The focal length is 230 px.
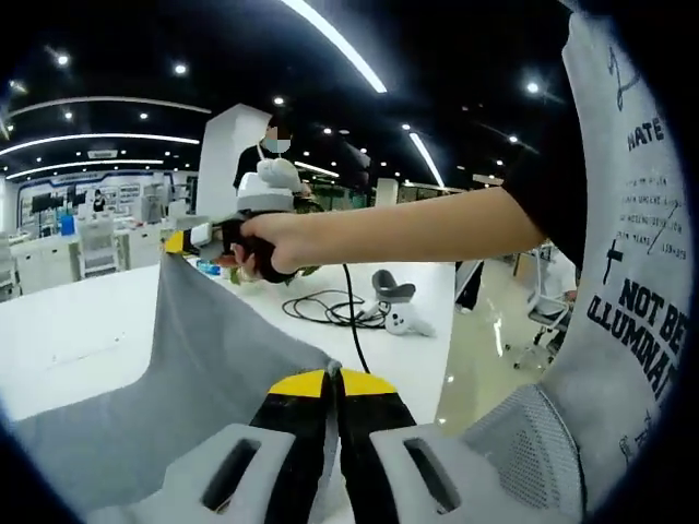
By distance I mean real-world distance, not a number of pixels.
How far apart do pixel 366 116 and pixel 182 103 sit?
3.248 m

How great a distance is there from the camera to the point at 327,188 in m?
4.965

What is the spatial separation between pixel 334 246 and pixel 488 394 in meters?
1.723

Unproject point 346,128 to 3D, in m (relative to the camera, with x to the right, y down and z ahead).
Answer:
(0.043, -2.720, 4.047)

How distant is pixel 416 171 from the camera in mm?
5281

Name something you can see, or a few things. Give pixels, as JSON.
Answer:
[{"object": "table", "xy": [76, 333]}, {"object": "towel", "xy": [186, 360]}]

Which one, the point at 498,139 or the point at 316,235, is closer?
the point at 316,235

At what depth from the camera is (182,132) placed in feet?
11.188

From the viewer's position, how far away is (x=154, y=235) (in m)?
1.939

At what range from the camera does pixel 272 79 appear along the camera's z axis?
236.3cm

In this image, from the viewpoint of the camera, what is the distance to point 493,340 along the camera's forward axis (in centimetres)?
195.8

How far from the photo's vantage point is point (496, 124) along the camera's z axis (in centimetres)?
295.3

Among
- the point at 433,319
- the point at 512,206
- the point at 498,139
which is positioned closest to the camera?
the point at 512,206

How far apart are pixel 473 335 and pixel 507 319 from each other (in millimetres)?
873

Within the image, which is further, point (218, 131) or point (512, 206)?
point (218, 131)

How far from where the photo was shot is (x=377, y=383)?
9.3 cm

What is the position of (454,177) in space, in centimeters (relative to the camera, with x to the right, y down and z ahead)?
(277.5, -219.8, 505.9)

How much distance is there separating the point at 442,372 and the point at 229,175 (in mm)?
3376
